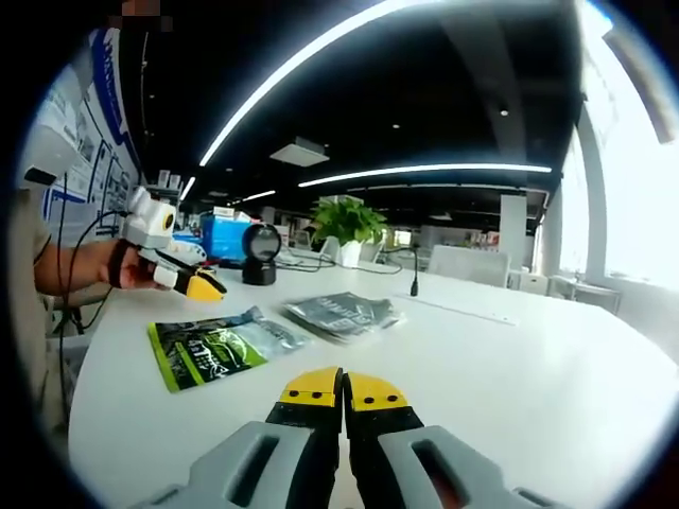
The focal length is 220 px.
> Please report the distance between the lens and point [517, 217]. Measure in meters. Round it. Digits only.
4.12
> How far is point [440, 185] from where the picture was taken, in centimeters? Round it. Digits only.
462
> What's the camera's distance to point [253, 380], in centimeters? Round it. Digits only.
15
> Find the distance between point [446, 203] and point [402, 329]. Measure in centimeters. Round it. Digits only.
546
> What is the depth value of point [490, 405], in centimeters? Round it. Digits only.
13
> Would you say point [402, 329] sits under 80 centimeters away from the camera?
Yes
